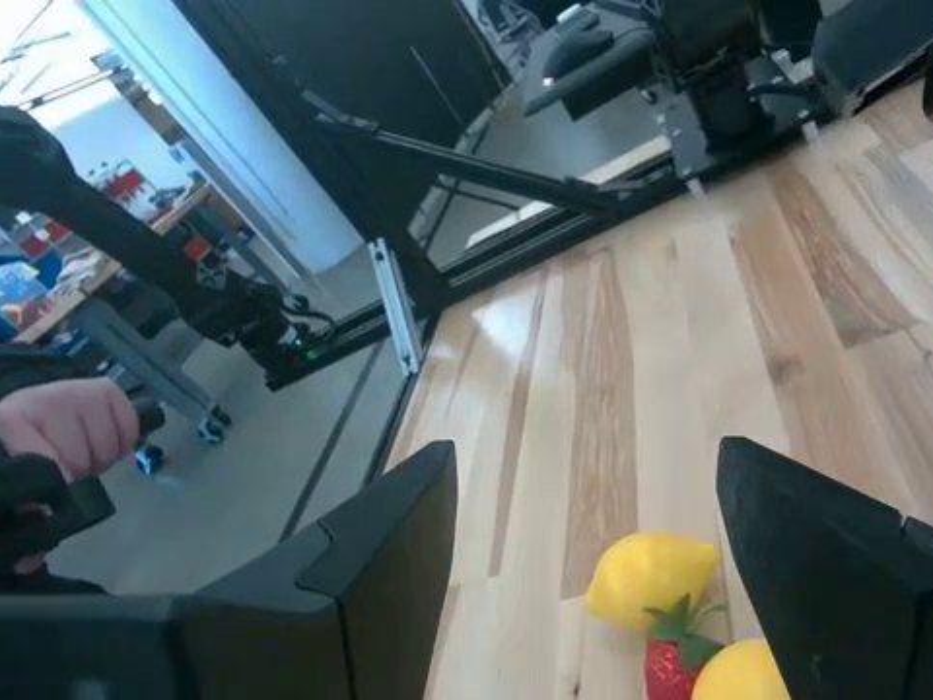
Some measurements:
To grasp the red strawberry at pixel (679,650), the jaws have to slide right.
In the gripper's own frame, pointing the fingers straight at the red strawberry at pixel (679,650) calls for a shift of 0.049 m to the right and 0.144 m down.
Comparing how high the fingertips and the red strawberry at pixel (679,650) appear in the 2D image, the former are higher.
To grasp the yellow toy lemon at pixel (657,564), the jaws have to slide right.
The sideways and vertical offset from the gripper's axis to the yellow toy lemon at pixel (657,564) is 0.046 m to the right and 0.129 m down.
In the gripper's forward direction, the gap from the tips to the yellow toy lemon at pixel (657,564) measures 0.132 m.
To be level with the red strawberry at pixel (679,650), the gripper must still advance 0.099 m.
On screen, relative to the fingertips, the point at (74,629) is lower.
